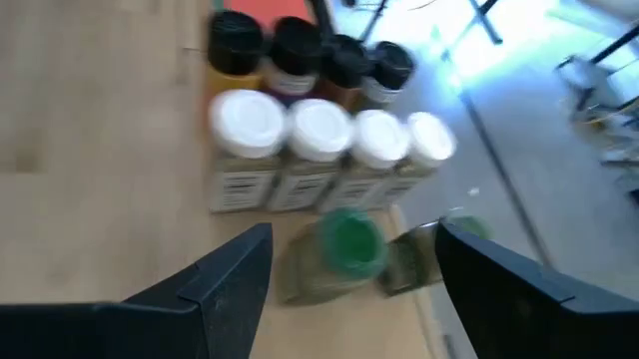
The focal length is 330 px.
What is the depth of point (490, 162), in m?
1.822
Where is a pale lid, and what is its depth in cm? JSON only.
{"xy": [247, 118], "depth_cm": 19.8}
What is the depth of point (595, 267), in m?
1.724
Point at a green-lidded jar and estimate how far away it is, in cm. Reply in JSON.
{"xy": [333, 258], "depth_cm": 18.1}
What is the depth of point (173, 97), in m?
0.363
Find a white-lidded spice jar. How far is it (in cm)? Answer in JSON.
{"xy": [380, 141], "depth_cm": 22.9}
